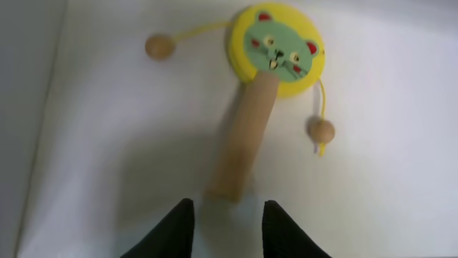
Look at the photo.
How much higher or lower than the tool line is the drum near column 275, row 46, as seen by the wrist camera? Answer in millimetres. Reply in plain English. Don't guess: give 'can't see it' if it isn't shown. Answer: In the gripper frame, the drum near column 275, row 46's up/down displacement from the approach line is 53 mm up.
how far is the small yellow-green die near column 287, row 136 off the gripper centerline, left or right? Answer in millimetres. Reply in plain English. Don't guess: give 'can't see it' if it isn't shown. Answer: can't see it
